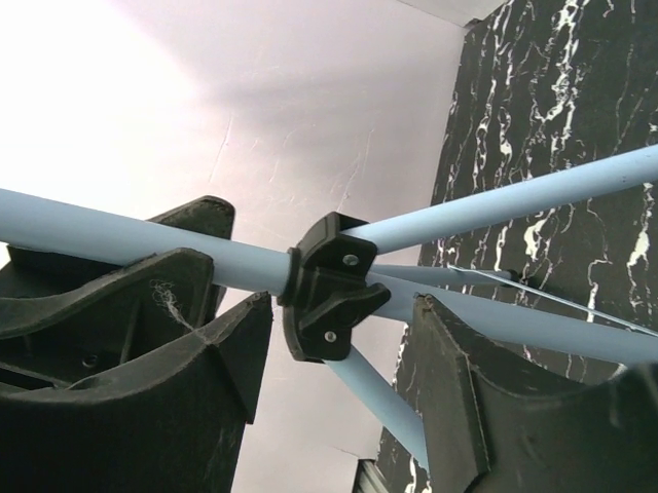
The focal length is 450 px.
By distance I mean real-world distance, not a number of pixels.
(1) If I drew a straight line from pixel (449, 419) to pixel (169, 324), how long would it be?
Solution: ~5.1 in
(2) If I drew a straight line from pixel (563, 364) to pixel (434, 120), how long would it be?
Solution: ~18.8 in
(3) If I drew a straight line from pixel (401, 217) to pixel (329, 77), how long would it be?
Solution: ~22.6 in
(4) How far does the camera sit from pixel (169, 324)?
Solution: ~7.1 in
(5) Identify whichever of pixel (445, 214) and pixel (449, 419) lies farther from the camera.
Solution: pixel (445, 214)
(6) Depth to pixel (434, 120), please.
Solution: ~28.8 in
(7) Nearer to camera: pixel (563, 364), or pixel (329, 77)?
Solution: pixel (563, 364)
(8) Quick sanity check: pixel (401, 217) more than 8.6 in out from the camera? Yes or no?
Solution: no
